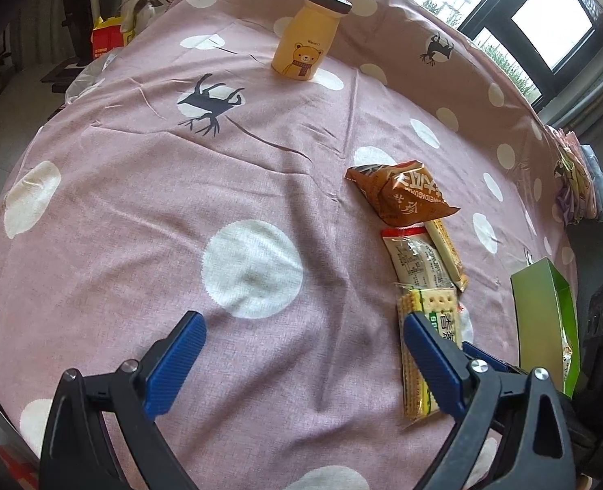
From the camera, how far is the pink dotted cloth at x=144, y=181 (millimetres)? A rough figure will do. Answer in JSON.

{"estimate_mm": 150}

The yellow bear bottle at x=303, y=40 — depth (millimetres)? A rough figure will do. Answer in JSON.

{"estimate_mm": 238}

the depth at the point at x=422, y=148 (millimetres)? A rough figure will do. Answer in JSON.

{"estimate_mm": 322}

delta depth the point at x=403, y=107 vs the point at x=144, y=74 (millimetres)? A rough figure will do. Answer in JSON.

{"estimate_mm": 186}

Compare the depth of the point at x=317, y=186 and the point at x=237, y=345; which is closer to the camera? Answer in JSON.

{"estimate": "point at x=237, y=345"}

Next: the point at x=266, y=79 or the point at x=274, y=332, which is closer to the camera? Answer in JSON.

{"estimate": "point at x=274, y=332"}

